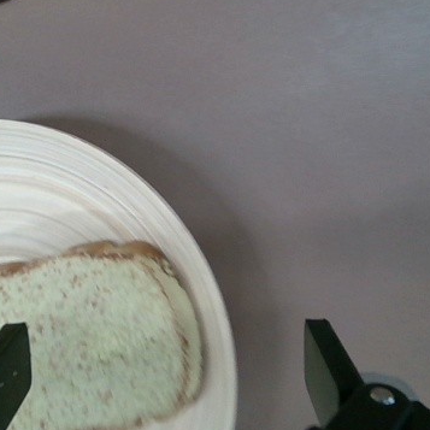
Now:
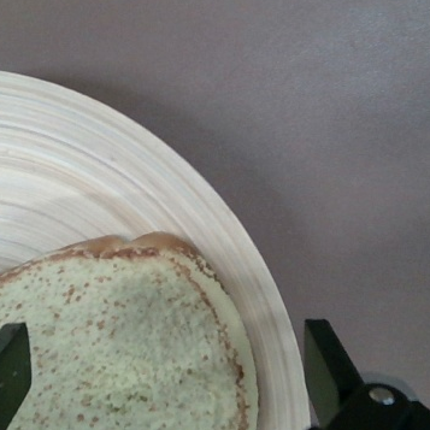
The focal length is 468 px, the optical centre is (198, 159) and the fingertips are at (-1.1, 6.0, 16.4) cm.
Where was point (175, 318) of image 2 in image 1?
[143, 303]
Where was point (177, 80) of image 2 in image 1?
[162, 122]
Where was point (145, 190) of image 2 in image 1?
[128, 211]
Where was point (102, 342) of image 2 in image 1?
[95, 316]
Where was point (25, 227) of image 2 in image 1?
[46, 230]
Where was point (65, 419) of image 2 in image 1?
[70, 367]
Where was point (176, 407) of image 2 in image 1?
[143, 364]
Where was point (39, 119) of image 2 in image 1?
[55, 157]
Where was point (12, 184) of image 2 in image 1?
[38, 200]
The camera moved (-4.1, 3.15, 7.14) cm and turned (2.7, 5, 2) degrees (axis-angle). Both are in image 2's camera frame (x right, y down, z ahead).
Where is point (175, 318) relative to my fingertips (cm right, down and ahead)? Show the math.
Match in image 1: (143, 303)
Lens distortion: small
Without the rotation = (143, 303) rotated by (-2.7, -5, -2) degrees = (105, 332)
Disparity in x = 105 - 175 = -70 px
Pixels from centre = 105 - 198 = -93 px
Depth = (focal length * move right - pixels from centre * move ahead) / disparity = (468 * (-4.1) - (-93) * 7.14) / (-70) = (-1918.8 - (-664.02)) / (-70) = -1254.78 / (-70) = 17.9 cm
Right of the camera = (x - centre x) * depth / focal length = (175 - 198) * 17.9 / 468 = -0.9 cm
Down from the camera = (y - centre y) * depth / focal length = (318 - 159) * 17.9 / 468 = 6.1 cm
Offset = (right, down, depth) - fingertips = (-0.9, 6.1, 17.9) - (-1.1, 6.0, 16.4) = (0.2, 0.1, 1.5) cm
Is that point where the fingertips would close? no
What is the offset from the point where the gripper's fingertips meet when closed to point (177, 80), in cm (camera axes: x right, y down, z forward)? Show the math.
Match in image 1: (162, 122)
Lens distortion: small
Without the rotation = (162, 122) rotated by (-2.7, -5, -2) degrees = (120, 146)
Disparity in y = 146 - 80 = 66 px
Pixels from centre = 146 - 159 = -13 px
Depth = (focal length * move down - pixels from centre * move ahead) / disparity = (468 * 3.15 - (-13) * 7.14) / 66 = (1474.2 - (-92.82)) / 66 = 1567.02 / 66 = 23.7 cm
Right of the camera = (x - centre x) * depth / focal length = (177 - 198) * 23.7 / 468 = -1.1 cm
Down from the camera = (y - centre y) * depth / focal length = (80 - 159) * 23.7 / 468 = -4.0 cm
Offset = (right, down, depth) - fingertips = (-1.1, -4.0, 23.7) - (-1.1, 6.0, 16.4) = (0.0, -10.0, 7.3) cm
Is that point where the fingertips would close? no
